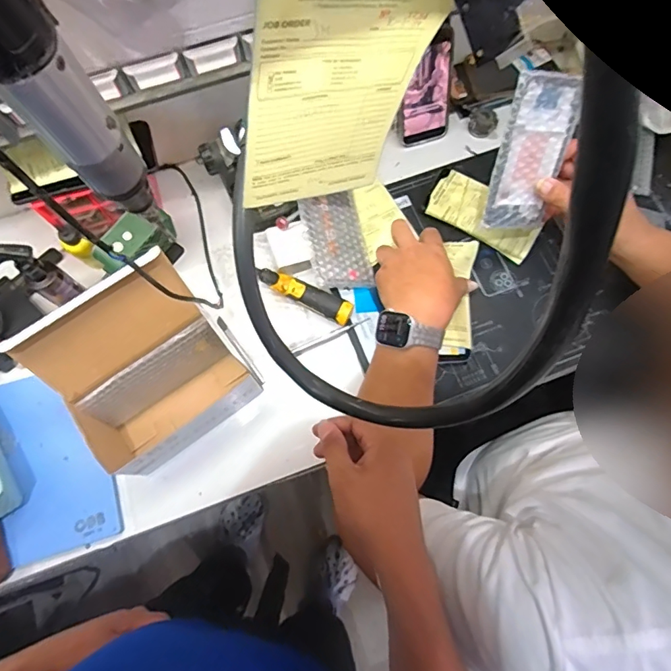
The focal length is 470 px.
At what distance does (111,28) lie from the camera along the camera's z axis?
7.80 inches

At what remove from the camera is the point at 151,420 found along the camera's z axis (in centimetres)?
59.6

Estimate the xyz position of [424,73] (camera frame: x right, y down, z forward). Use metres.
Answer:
(0.117, -0.346, 0.625)

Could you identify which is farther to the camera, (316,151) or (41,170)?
(41,170)

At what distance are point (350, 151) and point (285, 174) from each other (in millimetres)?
49

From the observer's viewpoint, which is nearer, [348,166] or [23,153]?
[348,166]

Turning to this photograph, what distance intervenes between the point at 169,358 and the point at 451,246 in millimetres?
384

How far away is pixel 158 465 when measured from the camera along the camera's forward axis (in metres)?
0.570

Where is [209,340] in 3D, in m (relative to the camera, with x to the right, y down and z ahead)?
(-0.151, 0.006, 0.566)

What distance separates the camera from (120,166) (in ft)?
0.753

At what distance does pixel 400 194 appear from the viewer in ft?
2.237

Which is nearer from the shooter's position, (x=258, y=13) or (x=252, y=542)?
(x=258, y=13)

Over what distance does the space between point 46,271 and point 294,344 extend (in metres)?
0.296

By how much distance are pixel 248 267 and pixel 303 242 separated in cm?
24.2

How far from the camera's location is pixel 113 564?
4.030 feet

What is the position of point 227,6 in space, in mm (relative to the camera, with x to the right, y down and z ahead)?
(-48, -145, 209)

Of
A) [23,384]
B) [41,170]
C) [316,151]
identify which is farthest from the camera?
[23,384]

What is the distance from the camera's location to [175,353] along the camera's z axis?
1.791 ft

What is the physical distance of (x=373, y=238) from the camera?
665mm

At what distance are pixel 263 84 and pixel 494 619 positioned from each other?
0.410 meters

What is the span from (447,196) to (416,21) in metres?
0.421

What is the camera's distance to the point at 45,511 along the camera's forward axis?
55.3 centimetres

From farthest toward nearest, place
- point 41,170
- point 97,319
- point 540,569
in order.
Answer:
point 41,170
point 97,319
point 540,569
